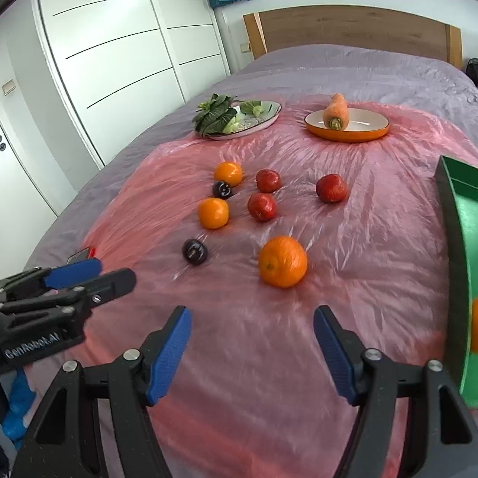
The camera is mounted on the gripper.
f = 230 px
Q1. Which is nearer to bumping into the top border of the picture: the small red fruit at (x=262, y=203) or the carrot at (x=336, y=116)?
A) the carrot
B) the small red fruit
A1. A) the carrot

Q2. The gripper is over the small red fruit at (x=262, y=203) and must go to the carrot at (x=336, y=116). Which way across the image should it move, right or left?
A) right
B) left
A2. A) right

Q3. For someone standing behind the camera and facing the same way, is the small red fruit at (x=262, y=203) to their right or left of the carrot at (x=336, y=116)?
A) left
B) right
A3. A) left

